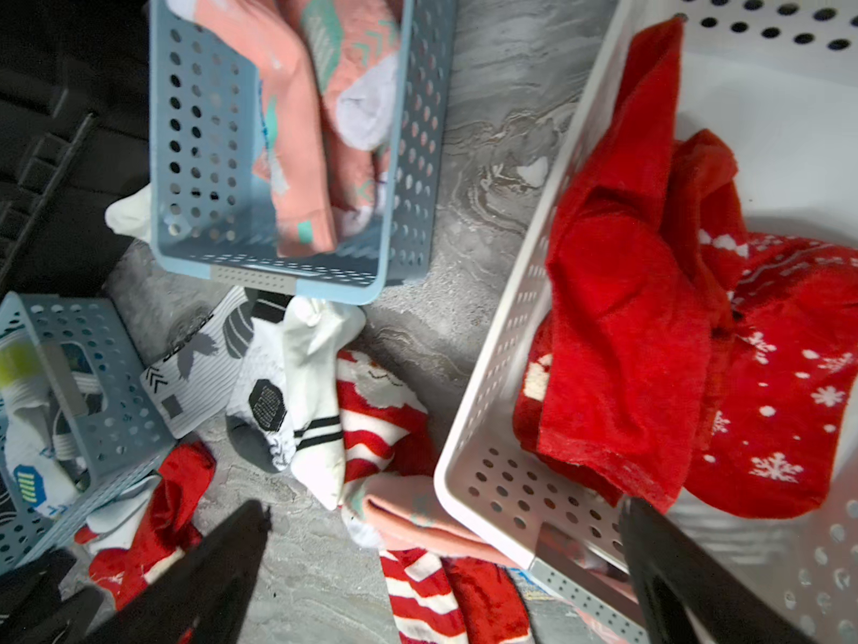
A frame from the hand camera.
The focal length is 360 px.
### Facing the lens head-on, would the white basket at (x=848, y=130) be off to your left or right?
left

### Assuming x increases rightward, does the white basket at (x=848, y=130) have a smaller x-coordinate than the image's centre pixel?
no

